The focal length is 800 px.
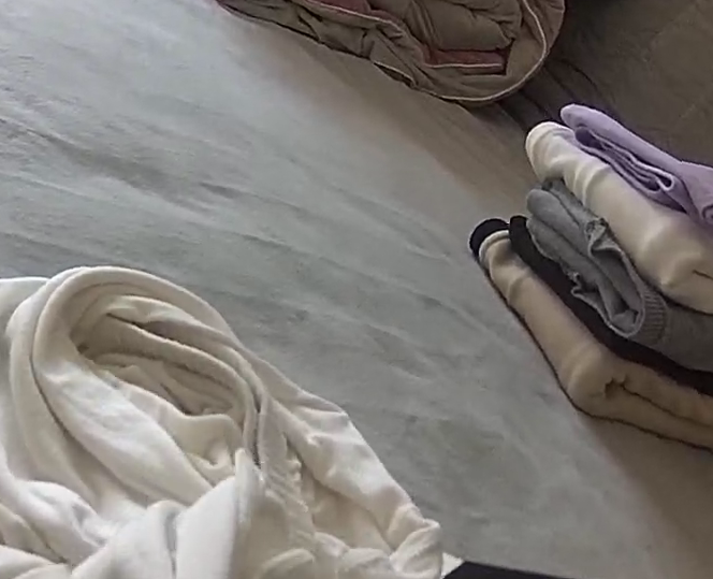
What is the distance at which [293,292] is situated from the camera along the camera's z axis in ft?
1.432

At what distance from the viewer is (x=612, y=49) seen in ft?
3.733

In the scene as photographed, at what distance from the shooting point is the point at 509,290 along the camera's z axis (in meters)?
0.595

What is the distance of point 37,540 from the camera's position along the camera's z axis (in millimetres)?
201

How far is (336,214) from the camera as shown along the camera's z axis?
21.87 inches

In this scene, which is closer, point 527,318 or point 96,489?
point 96,489

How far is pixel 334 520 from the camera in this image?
269 millimetres

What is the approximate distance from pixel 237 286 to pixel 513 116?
34.25 inches

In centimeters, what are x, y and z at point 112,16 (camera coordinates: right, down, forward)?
(-21.4, -26.4, 70.4)

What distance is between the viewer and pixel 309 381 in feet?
1.236

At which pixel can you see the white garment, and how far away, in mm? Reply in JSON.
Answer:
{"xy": [163, 464], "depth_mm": 231}

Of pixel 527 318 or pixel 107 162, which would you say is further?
pixel 527 318

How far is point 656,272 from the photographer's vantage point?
48.8 cm

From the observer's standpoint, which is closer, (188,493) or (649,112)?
(188,493)

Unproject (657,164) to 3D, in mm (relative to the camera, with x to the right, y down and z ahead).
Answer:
(197, -86, 494)

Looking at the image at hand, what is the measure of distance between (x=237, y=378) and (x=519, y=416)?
23.5cm

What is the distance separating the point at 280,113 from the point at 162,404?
18.08 inches

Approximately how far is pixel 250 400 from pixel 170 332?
0.040m
